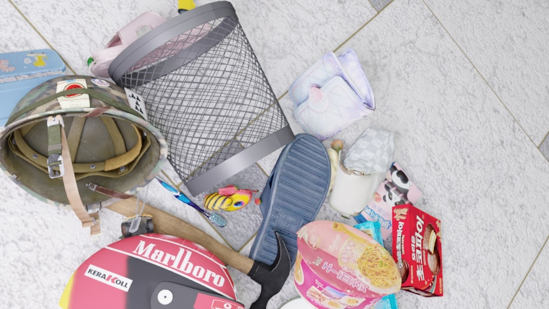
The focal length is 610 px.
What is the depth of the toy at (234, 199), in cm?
99.1
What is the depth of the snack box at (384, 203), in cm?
118.4
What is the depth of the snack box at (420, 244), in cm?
115.3
